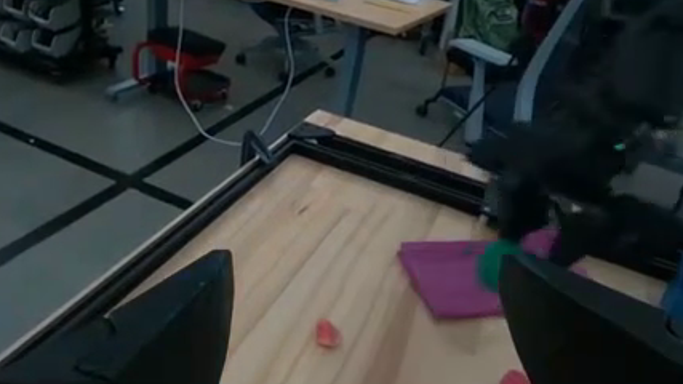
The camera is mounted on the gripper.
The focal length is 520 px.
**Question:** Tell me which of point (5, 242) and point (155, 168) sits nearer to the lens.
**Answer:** Pretty sure it's point (5, 242).

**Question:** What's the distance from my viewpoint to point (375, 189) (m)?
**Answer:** Around 0.774 metres.

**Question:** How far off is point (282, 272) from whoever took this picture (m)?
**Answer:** Looks like 0.587 metres.

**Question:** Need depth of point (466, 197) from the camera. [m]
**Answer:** 0.771 metres.

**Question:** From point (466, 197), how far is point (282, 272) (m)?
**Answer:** 0.322 metres or so.

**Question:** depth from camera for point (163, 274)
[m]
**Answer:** Depth: 0.550 metres.

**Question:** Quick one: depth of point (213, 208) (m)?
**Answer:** Its depth is about 0.645 metres.

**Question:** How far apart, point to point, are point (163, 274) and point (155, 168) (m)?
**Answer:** Close to 1.844 metres.

